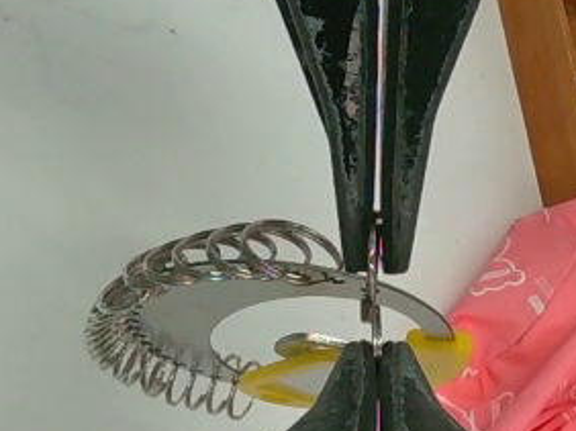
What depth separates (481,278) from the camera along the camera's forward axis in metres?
0.449

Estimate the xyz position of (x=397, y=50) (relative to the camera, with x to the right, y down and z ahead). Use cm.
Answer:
(1.8, -2.7, 13.3)

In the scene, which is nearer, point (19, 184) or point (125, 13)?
point (19, 184)

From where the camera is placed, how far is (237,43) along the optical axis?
42.9cm

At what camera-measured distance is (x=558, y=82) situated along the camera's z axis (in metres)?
0.519

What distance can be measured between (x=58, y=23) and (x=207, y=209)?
0.346 ft

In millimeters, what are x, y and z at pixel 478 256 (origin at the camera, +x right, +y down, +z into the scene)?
(118, 25, 482)

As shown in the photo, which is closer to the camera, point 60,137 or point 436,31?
point 436,31

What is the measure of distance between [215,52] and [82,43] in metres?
0.068

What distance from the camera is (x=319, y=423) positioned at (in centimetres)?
10.1

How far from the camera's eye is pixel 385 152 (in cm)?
14.6

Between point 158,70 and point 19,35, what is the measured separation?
0.063 metres

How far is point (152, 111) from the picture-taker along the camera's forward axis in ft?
1.283

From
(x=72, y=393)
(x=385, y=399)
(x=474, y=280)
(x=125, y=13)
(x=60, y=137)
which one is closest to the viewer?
(x=385, y=399)

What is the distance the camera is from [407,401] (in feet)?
0.353

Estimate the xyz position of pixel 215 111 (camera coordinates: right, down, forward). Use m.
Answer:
(-0.035, -0.052, 0.410)

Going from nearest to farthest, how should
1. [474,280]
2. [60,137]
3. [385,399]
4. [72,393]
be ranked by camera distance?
[385,399]
[72,393]
[60,137]
[474,280]

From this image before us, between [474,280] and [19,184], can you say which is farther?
[474,280]

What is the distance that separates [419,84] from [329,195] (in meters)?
0.297

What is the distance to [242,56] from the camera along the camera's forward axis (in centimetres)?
42.9

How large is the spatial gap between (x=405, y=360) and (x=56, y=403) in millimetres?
234

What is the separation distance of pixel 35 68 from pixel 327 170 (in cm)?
15.4

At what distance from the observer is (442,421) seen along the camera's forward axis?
0.100m
